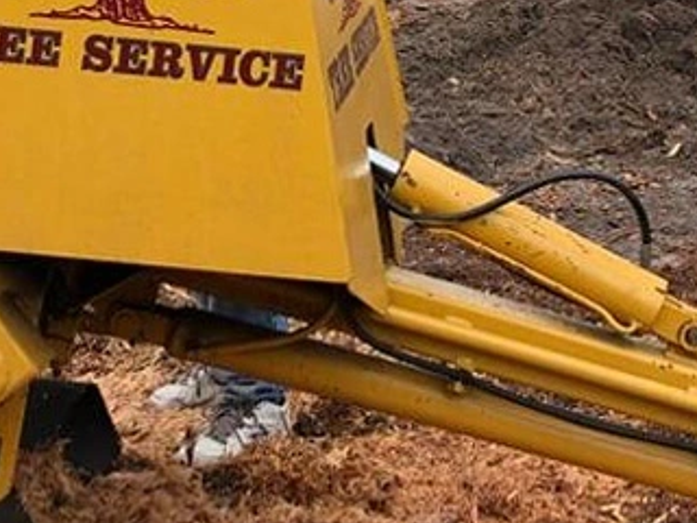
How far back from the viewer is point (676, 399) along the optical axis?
9.63 feet

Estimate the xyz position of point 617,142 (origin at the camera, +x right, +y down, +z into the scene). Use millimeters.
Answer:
(1286, -568, 9017)

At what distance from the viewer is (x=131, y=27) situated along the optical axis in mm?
2622

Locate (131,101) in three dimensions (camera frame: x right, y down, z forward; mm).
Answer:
(-298, -221, 2649)

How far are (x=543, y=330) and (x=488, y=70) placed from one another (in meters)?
7.32

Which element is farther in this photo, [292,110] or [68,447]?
[68,447]

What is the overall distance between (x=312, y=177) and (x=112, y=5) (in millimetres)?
358

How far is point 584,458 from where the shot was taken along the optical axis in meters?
3.04

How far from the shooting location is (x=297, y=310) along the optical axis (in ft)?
9.95

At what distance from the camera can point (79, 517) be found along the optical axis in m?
3.77

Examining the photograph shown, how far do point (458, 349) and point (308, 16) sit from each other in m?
0.64

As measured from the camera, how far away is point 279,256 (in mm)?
2673

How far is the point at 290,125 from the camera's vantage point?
2630 mm

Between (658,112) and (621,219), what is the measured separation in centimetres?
193

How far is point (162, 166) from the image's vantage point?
2.66 meters

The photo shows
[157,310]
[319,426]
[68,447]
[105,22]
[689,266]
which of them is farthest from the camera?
[689,266]

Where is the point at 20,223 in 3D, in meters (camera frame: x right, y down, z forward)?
(-0.46, -0.05, 2.71)

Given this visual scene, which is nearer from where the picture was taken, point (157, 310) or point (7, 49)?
point (7, 49)

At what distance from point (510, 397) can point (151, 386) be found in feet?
7.77

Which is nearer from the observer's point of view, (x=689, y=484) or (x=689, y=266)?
(x=689, y=484)

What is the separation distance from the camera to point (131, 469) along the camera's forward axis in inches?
164

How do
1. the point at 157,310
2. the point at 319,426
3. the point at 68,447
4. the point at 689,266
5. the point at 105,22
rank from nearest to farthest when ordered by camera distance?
the point at 105,22 < the point at 157,310 < the point at 68,447 < the point at 319,426 < the point at 689,266

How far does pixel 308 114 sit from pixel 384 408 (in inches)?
24.7
